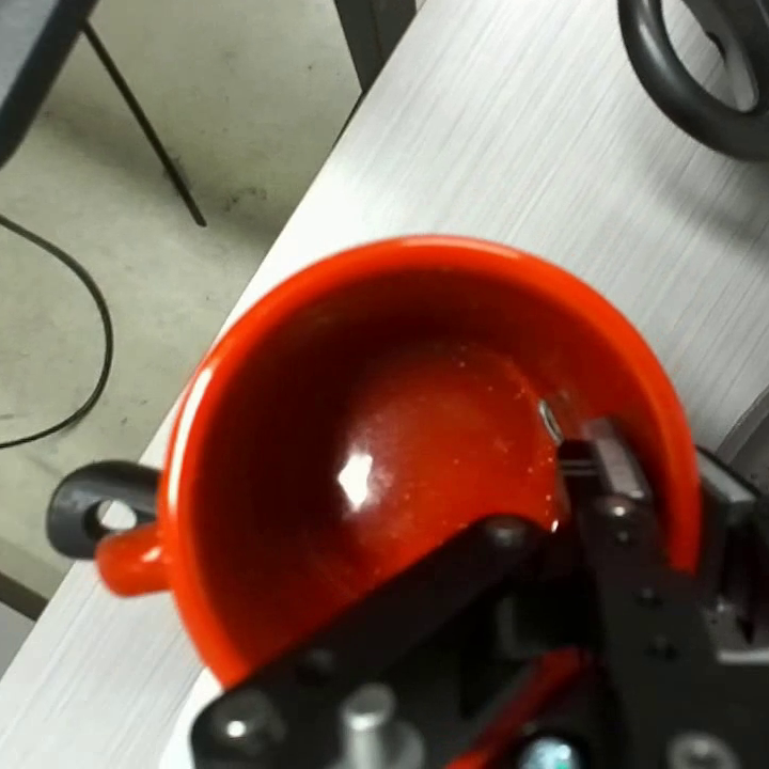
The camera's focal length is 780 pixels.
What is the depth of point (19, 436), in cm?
128.0
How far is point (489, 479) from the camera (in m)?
0.20
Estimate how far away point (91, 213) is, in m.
1.25
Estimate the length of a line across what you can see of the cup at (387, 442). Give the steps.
True size ~ 9.4 cm
Endpoints: (158, 500), (664, 374)
Apparent size = sqrt((664 - 158)**2 + (500 - 374)**2) = 521 px
